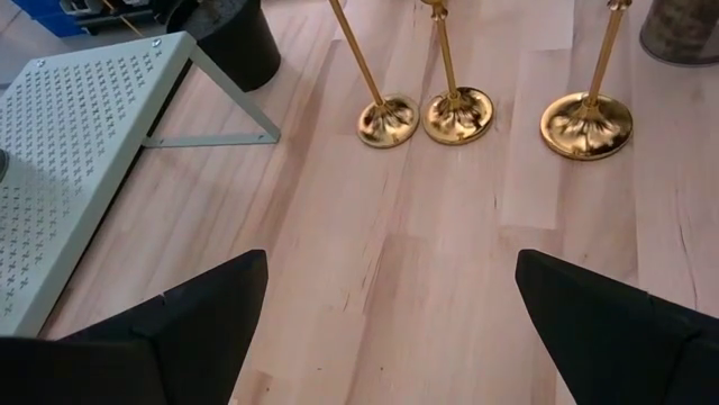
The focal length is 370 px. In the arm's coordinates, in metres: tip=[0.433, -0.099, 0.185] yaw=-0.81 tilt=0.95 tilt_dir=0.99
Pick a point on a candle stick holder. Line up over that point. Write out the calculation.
Candle stick holder: pixel (588, 123)
Where the gripper would land: (454, 366)
Gap right in the picture ≈ 0.132 m
Gap up in the picture ≈ 0.171 m
Picture right, in the arm's axes = (cos(yaw), sin(yaw)) = (cos(-0.81), sin(-0.81)) = (0.689, -0.724)
Picture up, in the arm's axes = (-sin(yaw), cos(yaw)) = (0.724, 0.689)
Move = gap right * picture right + gap up * picture up = 0.132 * (0.689, -0.724) + 0.171 * (0.724, 0.689) = (0.215, 0.022) m
Goal = tip + move = (0.433, -0.099) + (0.215, 0.022) = (0.648, -0.077) m
Distance to move = sqrt(0.215^2 + 0.022^2) = 0.216 m
Lined up before moving (within 0.02 m)? 0.216 >= 0.02, so no
